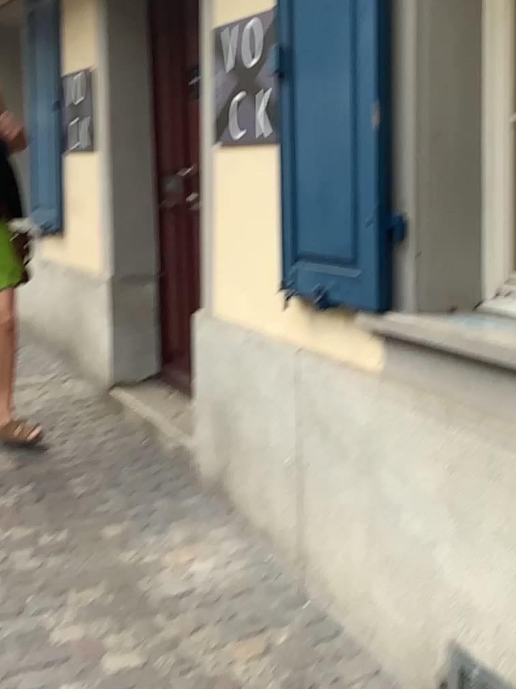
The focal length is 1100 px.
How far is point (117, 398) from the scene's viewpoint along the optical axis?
5035 millimetres

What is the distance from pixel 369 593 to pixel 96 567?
99 cm

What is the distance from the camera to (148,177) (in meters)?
4.76

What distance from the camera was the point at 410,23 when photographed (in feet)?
7.98

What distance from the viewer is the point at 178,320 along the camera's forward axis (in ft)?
15.3

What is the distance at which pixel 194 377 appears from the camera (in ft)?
12.8

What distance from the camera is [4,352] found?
4.67 m

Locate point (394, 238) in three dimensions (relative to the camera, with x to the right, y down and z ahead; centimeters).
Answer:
(32, -25, 253)

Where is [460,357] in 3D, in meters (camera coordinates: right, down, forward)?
(0.43, 0.03, 2.30)

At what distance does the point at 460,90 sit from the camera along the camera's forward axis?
98.8 inches

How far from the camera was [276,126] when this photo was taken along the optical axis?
316cm

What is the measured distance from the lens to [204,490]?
3920 millimetres

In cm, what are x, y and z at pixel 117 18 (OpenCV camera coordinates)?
(-62, -144, 482)
